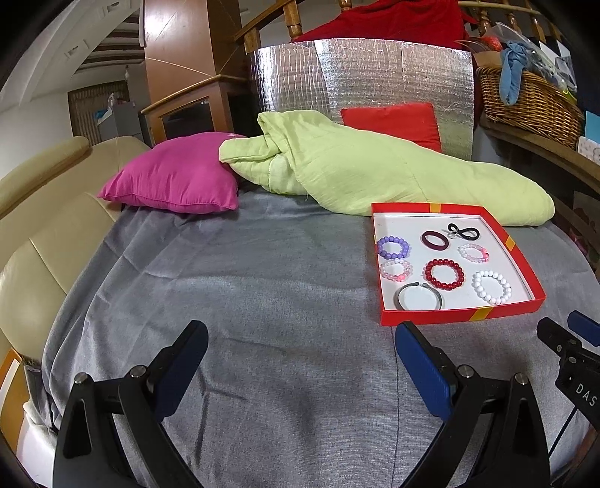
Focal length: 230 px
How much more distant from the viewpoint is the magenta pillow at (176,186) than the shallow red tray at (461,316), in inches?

10.2 inches more distance.

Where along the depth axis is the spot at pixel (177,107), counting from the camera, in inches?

Approximately 28.7 inches.

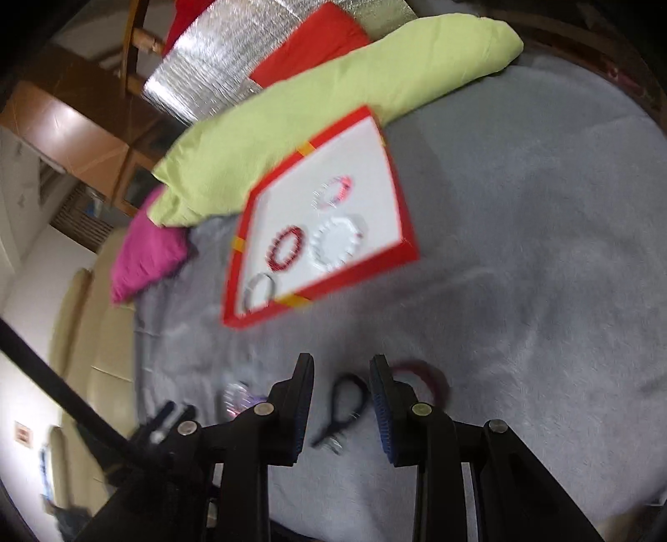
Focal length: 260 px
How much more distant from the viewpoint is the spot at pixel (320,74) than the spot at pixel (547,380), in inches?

7.5 inches more distance.

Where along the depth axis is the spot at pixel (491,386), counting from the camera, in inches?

Approximately 5.1 inches.

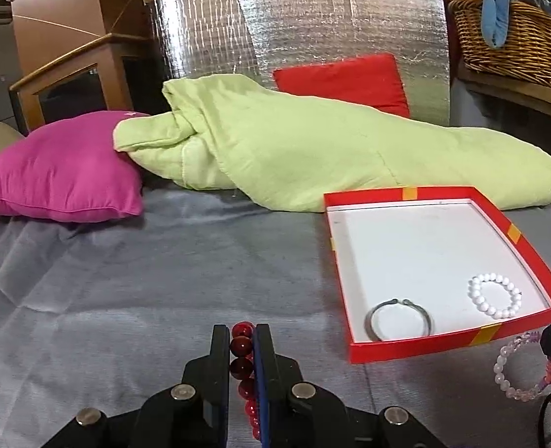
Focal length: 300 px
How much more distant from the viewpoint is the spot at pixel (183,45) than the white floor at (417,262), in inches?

21.4 inches more distance.

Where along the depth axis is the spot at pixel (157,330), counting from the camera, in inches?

Approximately 11.1 inches.

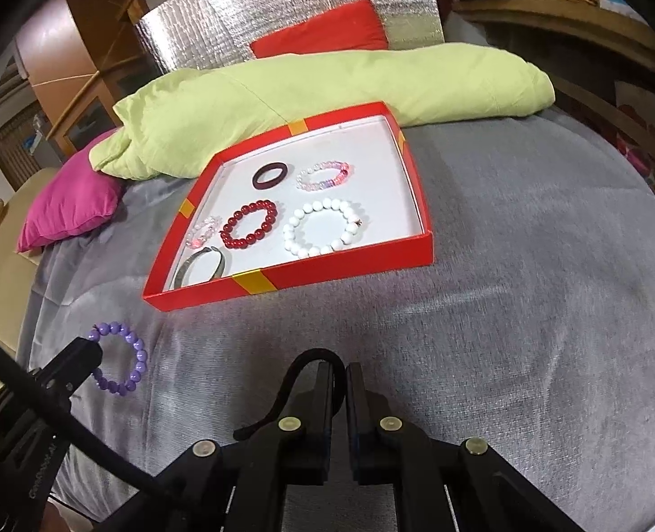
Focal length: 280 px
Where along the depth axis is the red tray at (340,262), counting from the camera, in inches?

Approximately 7.2 inches.

